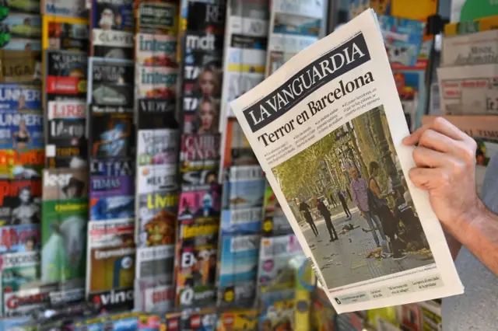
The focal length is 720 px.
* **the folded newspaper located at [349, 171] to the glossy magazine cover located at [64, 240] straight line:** 1.1 m
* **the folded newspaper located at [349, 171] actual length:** 0.4 m
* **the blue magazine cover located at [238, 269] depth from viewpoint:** 2.2 m
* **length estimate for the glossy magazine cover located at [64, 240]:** 0.2 m
